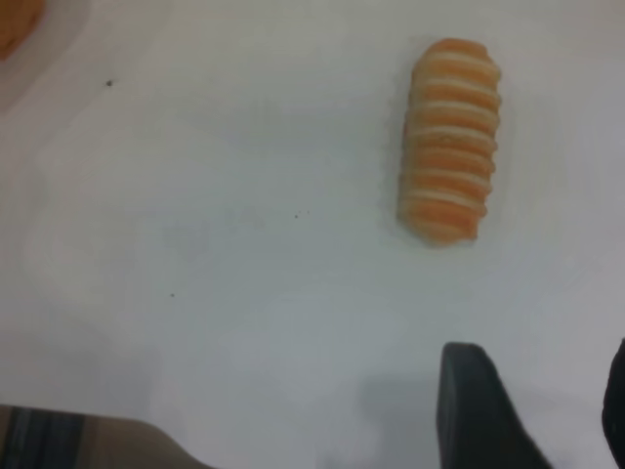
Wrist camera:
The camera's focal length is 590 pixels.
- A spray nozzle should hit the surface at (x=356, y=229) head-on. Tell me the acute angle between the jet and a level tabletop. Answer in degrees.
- 90 deg
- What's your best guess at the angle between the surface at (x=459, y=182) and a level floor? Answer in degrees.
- 14 deg
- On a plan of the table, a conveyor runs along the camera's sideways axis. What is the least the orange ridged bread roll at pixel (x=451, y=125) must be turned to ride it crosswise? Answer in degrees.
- 11 deg
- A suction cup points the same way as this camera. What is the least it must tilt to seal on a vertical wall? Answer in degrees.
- 77 deg
